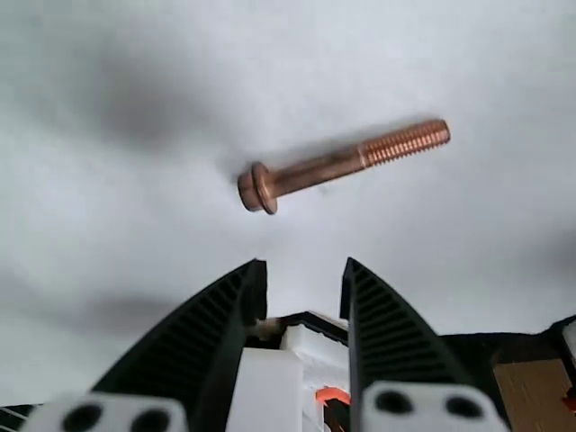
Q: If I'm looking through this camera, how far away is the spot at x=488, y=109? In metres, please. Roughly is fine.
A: The depth is 0.14m.
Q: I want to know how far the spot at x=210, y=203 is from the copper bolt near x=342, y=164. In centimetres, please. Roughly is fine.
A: approx 6cm
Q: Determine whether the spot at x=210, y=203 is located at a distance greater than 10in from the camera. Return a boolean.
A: false
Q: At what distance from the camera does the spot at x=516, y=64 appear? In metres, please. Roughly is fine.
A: Depth: 0.13m.
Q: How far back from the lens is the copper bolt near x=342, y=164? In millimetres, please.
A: The depth is 158mm.
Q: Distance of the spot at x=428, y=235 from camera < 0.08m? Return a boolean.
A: false
